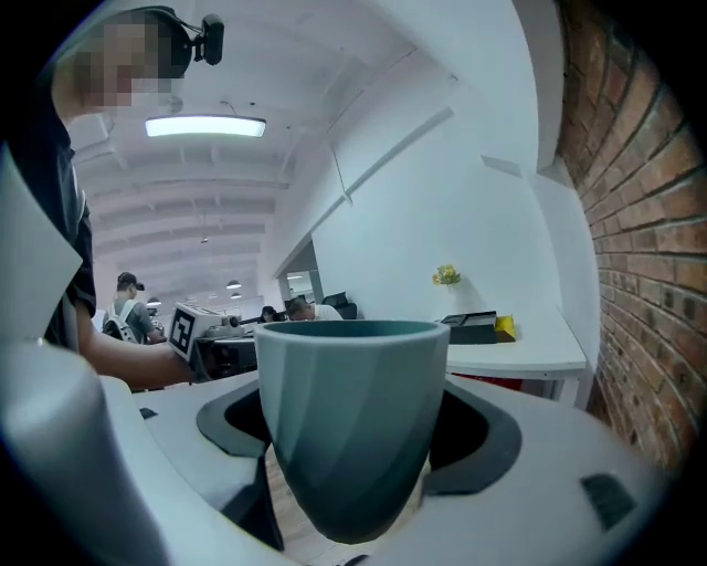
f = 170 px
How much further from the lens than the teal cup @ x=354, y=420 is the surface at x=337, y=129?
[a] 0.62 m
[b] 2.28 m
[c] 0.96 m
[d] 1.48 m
[d] 1.48 m
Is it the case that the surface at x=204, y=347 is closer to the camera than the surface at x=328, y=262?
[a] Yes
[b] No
[a] Yes
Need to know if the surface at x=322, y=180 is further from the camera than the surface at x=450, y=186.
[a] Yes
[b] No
[a] Yes
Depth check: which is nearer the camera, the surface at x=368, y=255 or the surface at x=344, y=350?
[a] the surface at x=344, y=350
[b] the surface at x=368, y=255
[a] the surface at x=344, y=350
